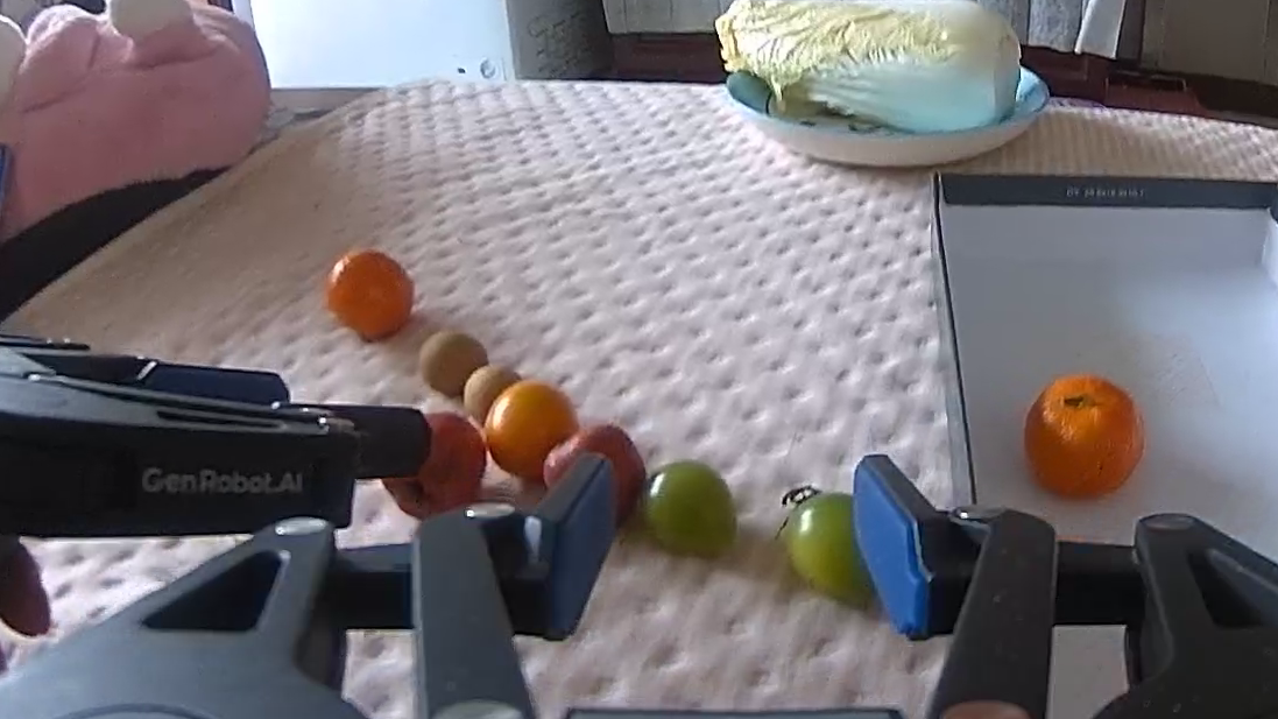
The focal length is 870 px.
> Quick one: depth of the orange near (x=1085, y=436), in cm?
23.5
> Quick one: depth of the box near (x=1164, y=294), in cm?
34.8
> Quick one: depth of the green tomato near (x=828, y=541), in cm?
22.0
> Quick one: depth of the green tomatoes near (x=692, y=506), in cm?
23.8
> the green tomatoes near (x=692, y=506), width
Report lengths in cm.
2.8
